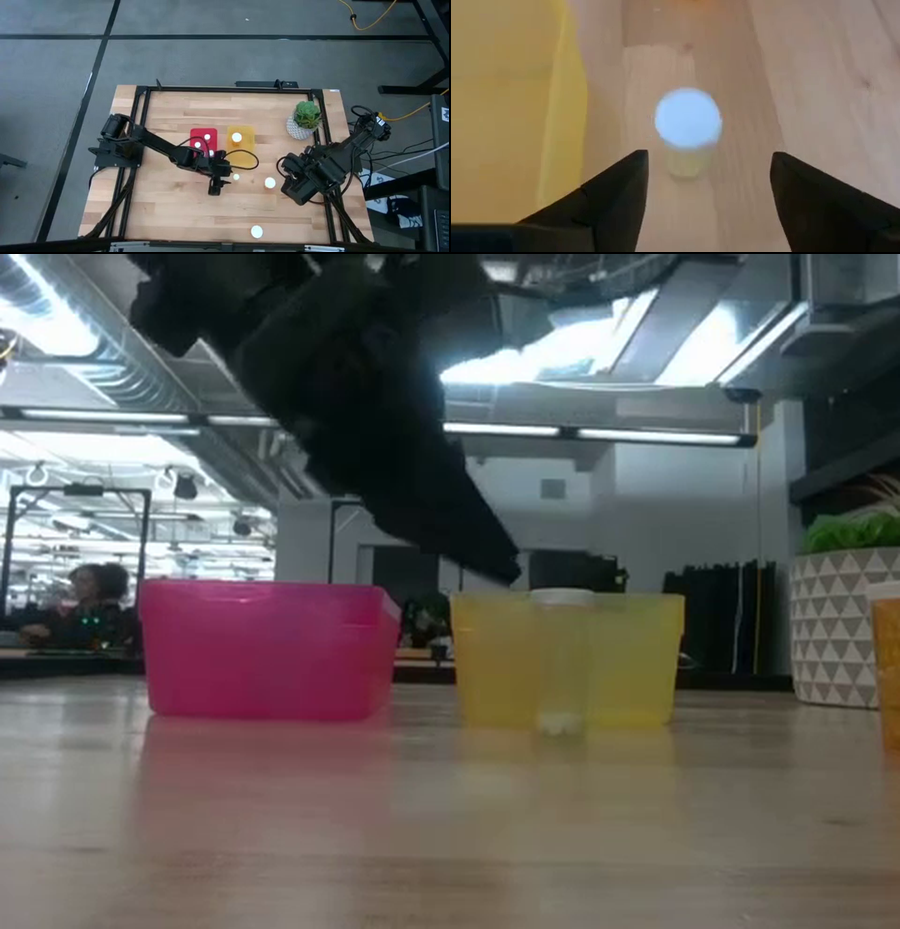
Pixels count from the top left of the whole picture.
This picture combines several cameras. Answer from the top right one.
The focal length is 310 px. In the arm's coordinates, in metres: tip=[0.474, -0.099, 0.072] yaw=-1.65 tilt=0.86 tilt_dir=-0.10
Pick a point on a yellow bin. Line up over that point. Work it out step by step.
Yellow bin: pixel (467, 101)
Where the gripper would land: (698, 210)
Gap right in the picture ≈ -0.142 m
Gap up in the picture ≈ 0.063 m
Picture right, in the arm's axes = (cos(yaw), sin(yaw)) = (cos(-1.65), sin(-1.65)) = (-0.079, -0.997)
Picture up, in the arm's axes = (-sin(yaw), cos(yaw)) = (0.997, -0.079)
Move = gap right × picture right + gap up × picture up = -0.142 × (-0.079, -0.997) + 0.063 × (0.997, -0.079) = (0.074, 0.137) m
New position = tip + move = (0.474, -0.099) + (0.074, 0.137) = (0.548, 0.038) m
Length of the move = √(0.074² + 0.137²) = 0.156 m
Lined up before the move (within 0.02 m)? 0.156 ≥ 0.02, so no
